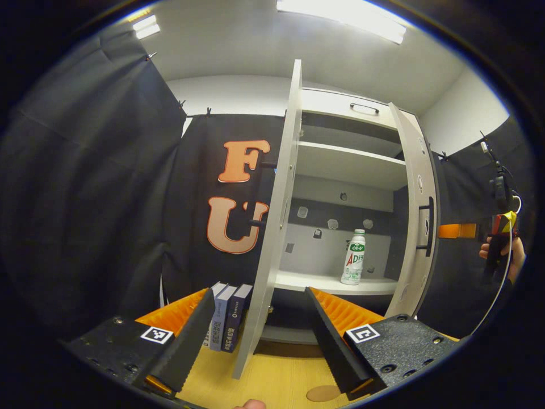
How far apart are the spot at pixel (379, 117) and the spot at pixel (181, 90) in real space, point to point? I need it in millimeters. 2268
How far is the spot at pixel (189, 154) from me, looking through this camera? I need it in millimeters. 1000
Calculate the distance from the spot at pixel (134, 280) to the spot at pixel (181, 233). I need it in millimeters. 410
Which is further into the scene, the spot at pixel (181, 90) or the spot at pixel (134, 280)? spot at pixel (181, 90)
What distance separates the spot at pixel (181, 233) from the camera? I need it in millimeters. 916
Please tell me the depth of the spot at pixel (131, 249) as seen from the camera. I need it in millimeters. 619
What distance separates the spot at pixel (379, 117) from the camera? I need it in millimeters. 501
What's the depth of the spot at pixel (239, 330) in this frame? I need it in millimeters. 456
